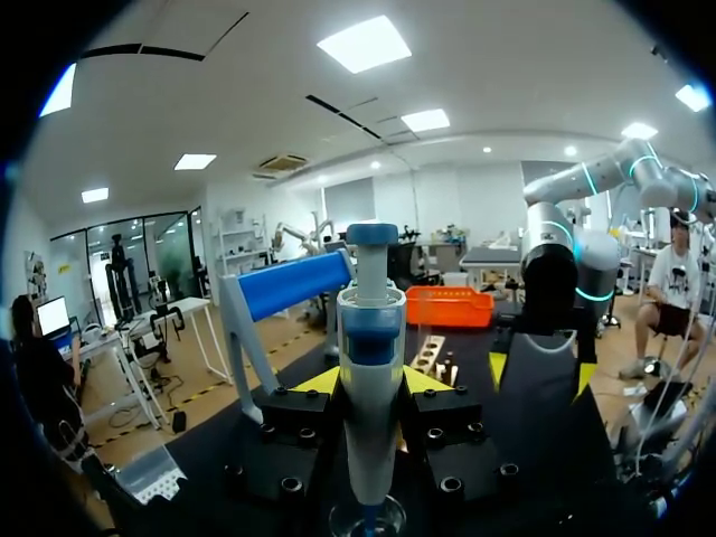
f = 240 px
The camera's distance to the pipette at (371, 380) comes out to 9 centimeters.
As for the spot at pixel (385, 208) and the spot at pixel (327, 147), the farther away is the spot at pixel (385, 208).
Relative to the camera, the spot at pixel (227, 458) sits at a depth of 25 centimeters.
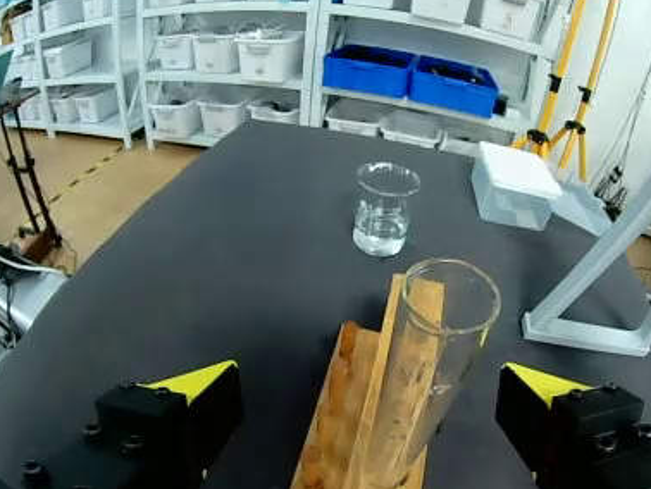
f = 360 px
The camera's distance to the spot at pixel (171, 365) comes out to 27 centimeters.
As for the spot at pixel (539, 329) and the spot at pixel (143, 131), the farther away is the spot at pixel (143, 131).
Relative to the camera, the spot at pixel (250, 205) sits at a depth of 46 centimeters.
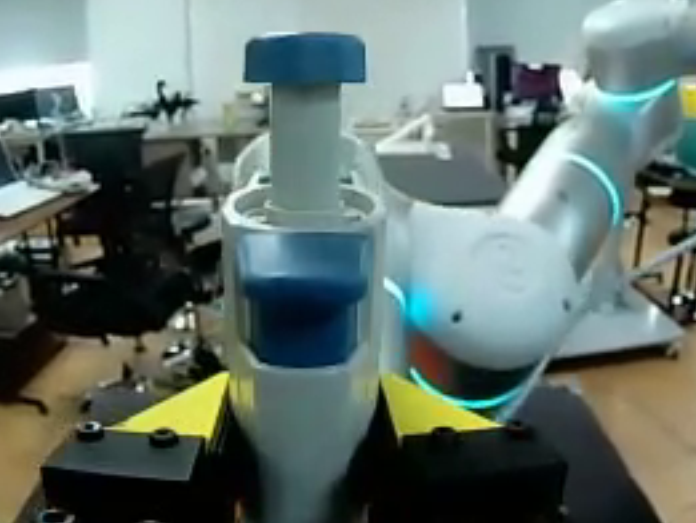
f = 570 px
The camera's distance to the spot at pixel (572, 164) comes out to 47 centimeters.
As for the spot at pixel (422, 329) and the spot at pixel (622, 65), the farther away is the spot at pixel (622, 65).
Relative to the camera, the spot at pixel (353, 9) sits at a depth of 480 centimeters.
